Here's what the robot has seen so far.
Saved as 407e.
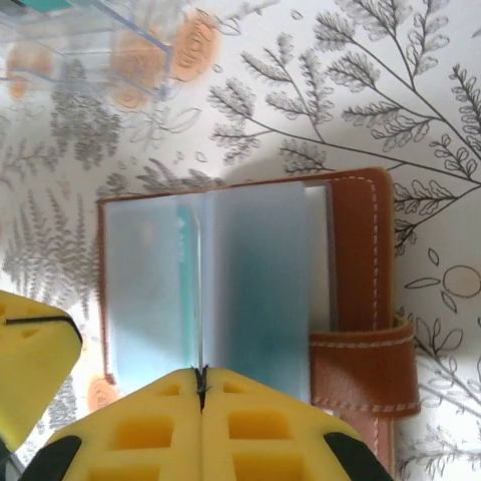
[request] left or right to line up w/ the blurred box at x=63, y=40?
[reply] Left
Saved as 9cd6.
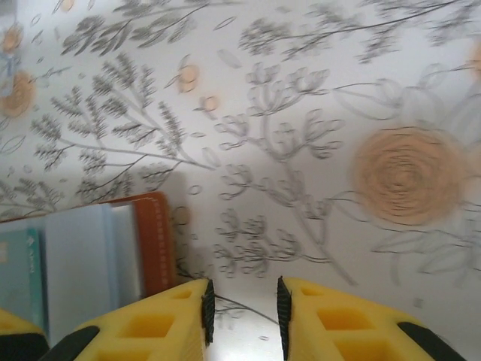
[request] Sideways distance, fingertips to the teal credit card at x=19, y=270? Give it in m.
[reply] Left: 0.106 meters
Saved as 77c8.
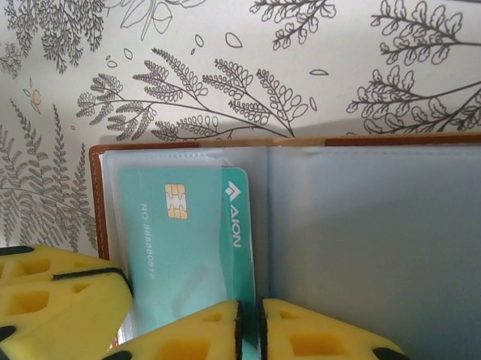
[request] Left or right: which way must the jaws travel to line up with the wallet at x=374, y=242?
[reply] Right
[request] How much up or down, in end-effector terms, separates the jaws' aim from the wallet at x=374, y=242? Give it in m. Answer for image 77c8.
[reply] Up: 0.032 meters
